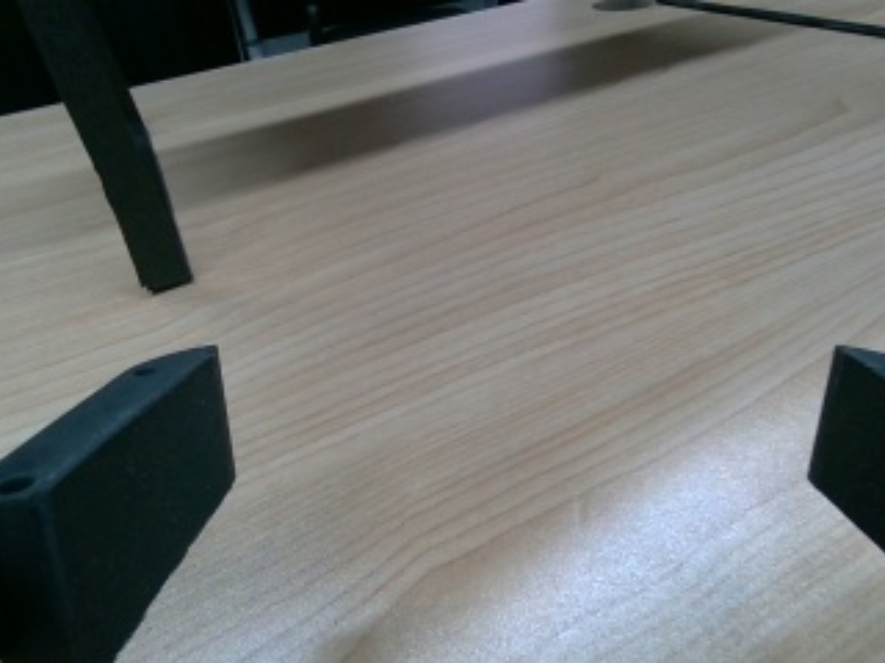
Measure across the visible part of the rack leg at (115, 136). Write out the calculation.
Physical size ≈ 2.3 cm
Opposite edges: (87, 149), (142, 125)
Size in the image = √((142 - 87)² + (149 - 125)²) = 60 px
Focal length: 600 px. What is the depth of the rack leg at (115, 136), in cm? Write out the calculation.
Depth = focal length × physical size / size in the image = 600 × 2.3 / 60 = 23.0 cm
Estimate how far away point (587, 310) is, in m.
0.237
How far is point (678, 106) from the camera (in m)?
0.394
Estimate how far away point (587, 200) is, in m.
0.305
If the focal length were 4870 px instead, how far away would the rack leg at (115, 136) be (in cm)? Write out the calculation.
Depth = focal length × physical size / size in the image = 4870 × 2.3 / 60 = 186.7 cm
